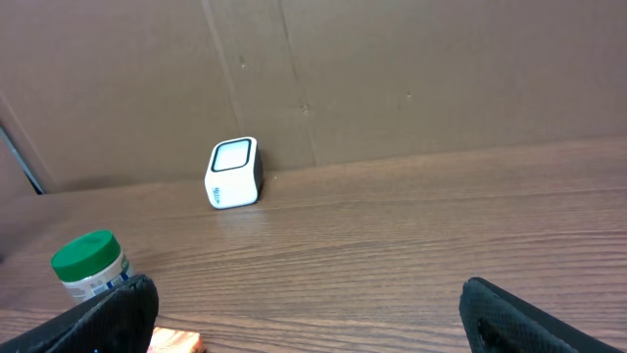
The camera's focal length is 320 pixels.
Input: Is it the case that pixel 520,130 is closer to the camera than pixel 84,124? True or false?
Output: true
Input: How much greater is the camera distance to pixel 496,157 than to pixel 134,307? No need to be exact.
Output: 45 centimeters
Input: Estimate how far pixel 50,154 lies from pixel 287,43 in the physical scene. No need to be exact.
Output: 73 centimeters
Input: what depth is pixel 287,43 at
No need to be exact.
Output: 57 centimeters
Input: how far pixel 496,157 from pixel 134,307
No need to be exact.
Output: 58 centimeters
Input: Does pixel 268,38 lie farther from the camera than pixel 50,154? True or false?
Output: false
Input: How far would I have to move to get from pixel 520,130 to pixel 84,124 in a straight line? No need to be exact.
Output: 94 centimeters
